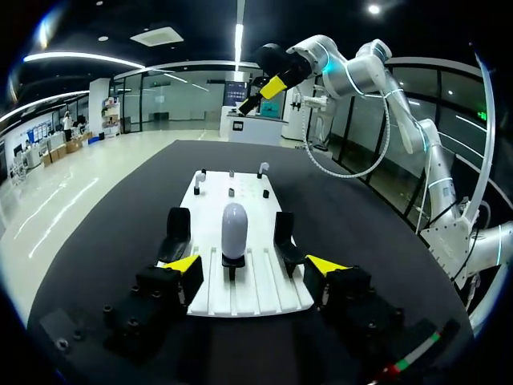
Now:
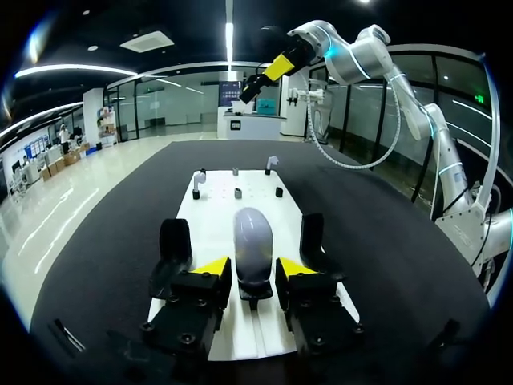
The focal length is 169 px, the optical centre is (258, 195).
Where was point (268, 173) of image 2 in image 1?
[259, 177]
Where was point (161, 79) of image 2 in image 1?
[168, 73]
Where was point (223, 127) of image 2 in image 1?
[225, 127]
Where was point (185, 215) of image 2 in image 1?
[187, 205]
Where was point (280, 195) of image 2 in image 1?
[266, 196]
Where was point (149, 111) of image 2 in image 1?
[154, 104]
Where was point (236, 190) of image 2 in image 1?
[230, 189]
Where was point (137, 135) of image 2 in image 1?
[140, 127]
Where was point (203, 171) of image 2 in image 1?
[204, 171]
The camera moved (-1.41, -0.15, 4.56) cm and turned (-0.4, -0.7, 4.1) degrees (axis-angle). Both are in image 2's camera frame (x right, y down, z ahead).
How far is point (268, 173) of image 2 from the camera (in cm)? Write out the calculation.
Same point in image 1: (259, 177)
Lens distortion: small
Corrected for the turn = (259, 177) rotated by (0.4, 0.7, -4.1) degrees = (260, 176)
Parallax in x = 260 - 268 = -8 px, too small to triangulate
Depth by eye ~ 31.4 cm
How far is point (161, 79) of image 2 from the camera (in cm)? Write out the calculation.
Same point in image 1: (168, 73)
Lens distortion: too large to triangulate
Depth by eye ~ 358.8 cm
